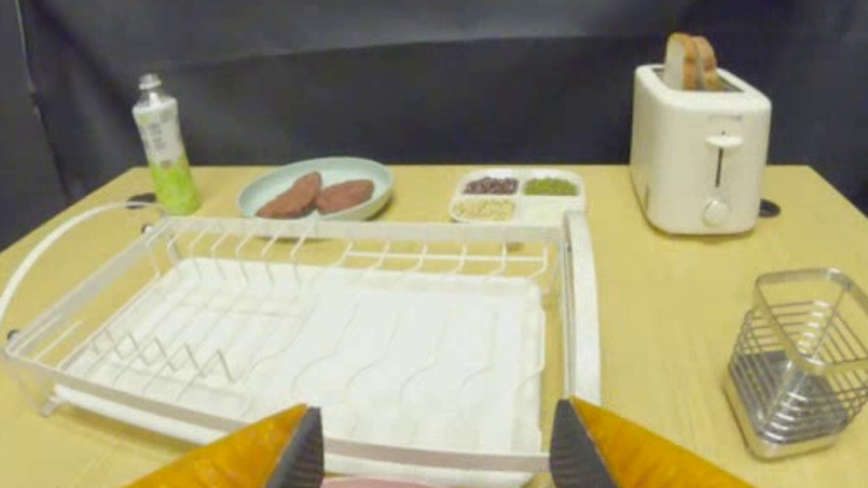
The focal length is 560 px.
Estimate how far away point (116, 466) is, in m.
0.283
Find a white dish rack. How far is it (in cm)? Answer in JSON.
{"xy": [401, 323], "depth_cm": 43.9}
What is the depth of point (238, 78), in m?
0.873
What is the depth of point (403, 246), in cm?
55.4
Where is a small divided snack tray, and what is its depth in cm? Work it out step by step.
Pixel: (507, 195)
Endpoints: (453, 194), (585, 197)
Span in pixels = sqrt((585 - 453)^2 + (197 - 194)^2) = 132 px
Real span: about 16.4 cm
Distance = focal length * real span / span in pixels = 560 * 16.4 / 132 = 69.6 cm
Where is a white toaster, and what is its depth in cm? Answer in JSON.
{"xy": [698, 126], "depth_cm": 50.0}
